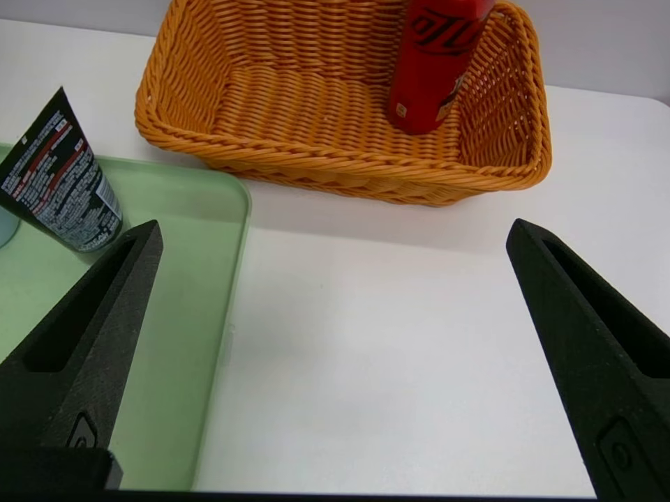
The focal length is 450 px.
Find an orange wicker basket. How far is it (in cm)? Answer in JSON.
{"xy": [264, 89], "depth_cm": 43.0}
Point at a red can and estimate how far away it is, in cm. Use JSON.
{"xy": [444, 21], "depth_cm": 30.2}
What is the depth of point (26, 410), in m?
0.065
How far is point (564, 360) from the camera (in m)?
0.091
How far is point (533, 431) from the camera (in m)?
0.318
